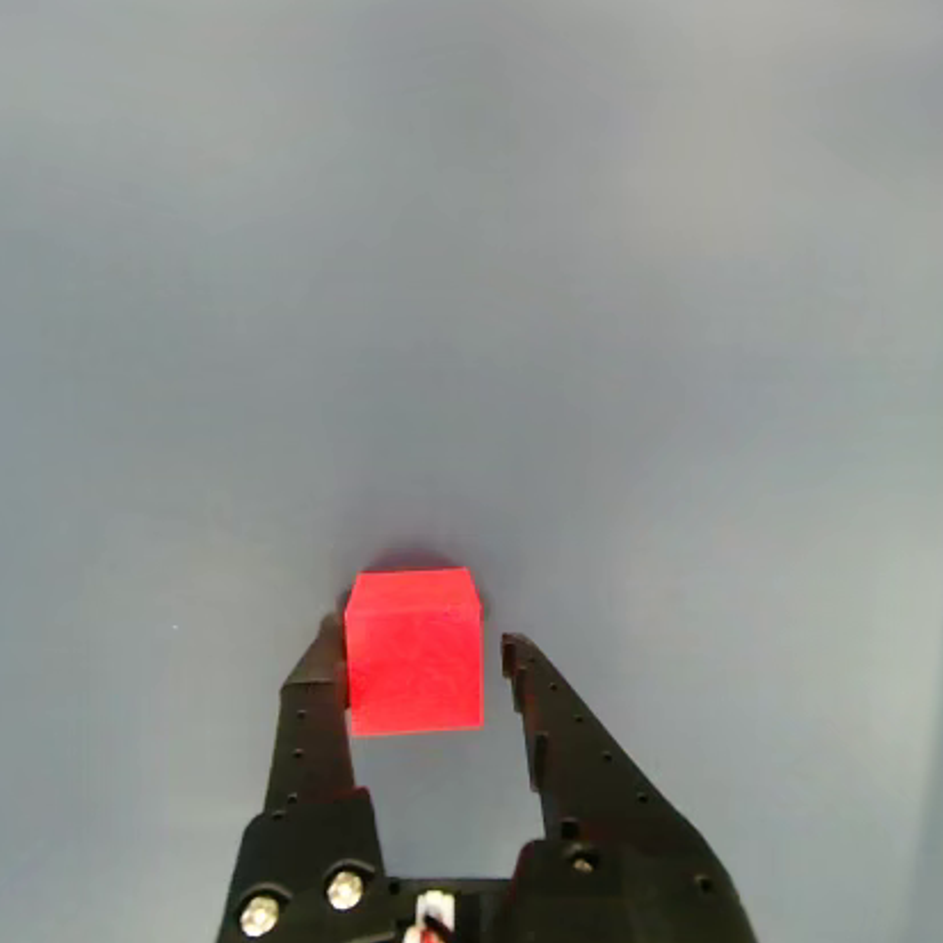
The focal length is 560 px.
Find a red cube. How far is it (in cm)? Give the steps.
Location: (416, 638)
Endpoints: (410, 571), (419, 730)
Size in pixels = sqrt((419 - 410)^2 + (730 - 571)^2) = 159 px
True size: about 3.8 cm
Distance = focal length * true size / size in pixels = 560 * 3.8 / 159 = 13.4 cm
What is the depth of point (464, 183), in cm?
14.2
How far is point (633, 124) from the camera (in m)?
0.14
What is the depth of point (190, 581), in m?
0.15
